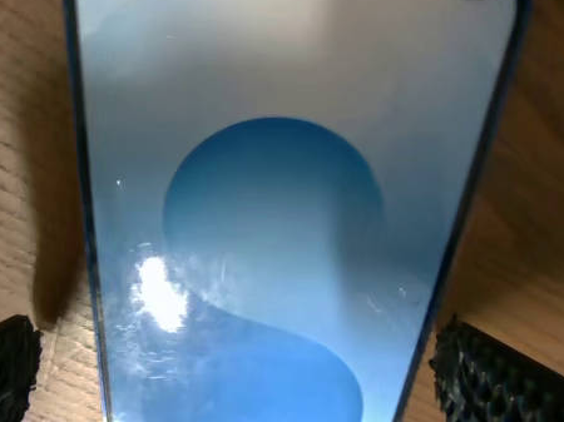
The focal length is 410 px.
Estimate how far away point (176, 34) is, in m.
0.066
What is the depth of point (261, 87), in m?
0.070
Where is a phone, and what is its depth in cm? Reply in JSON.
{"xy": [288, 92], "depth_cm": 7.0}
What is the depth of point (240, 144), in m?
0.074
